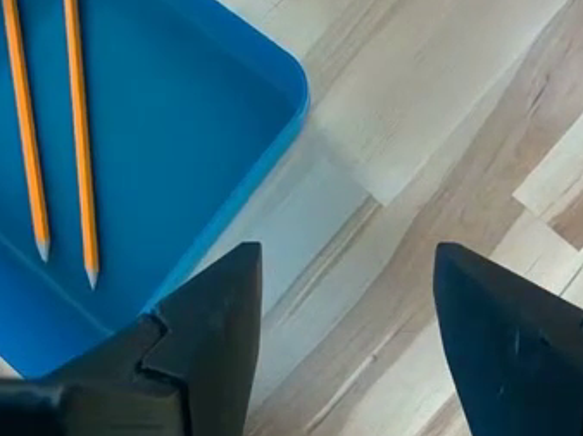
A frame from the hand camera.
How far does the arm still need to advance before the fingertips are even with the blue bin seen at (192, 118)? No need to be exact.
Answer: 8 inches.
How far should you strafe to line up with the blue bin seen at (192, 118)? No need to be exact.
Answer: Roughly 3 inches to the left for the blue bin seen at (192, 118).
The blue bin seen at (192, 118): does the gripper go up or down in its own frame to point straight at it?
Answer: In the end effector's frame, pointing straight at the blue bin seen at (192, 118) requires the gripper to move down.
